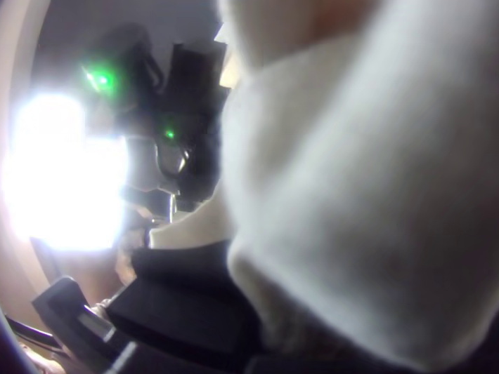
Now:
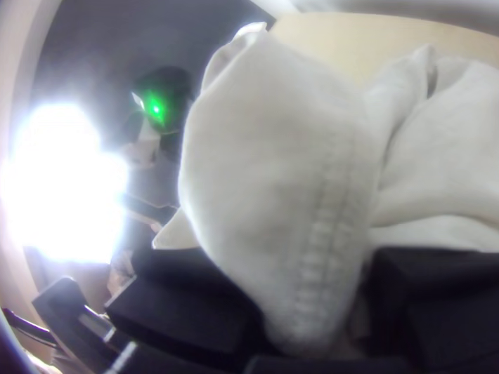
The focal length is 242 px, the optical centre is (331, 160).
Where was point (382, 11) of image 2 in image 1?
out of view
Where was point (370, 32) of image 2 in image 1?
out of view
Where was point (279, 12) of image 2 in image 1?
out of view
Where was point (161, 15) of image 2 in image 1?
out of view
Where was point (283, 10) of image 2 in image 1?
out of view
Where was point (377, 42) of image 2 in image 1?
out of view
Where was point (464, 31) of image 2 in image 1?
out of view
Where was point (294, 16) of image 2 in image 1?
out of view
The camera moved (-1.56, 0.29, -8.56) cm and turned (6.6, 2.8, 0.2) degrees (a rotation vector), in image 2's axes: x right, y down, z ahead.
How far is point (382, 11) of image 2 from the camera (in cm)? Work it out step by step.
Match in image 1: out of view, so can't triangulate
Depth ≈ 65.7 cm
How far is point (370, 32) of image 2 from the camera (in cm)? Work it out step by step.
Match in image 1: out of view, so can't triangulate
Depth ≈ 40.0 cm
